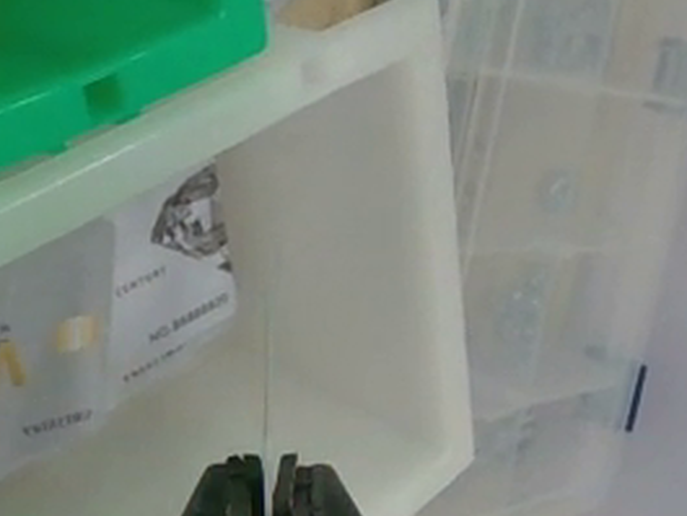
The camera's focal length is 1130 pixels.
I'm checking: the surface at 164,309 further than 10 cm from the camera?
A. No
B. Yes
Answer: B
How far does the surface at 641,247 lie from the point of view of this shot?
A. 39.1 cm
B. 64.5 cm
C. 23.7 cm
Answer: A
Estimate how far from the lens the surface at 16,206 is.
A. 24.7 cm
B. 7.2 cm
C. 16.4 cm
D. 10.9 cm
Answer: C
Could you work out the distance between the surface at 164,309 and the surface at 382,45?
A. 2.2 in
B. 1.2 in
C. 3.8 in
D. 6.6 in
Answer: C
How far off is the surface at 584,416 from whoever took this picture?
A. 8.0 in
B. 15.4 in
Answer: B
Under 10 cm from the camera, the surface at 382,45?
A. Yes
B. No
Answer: B
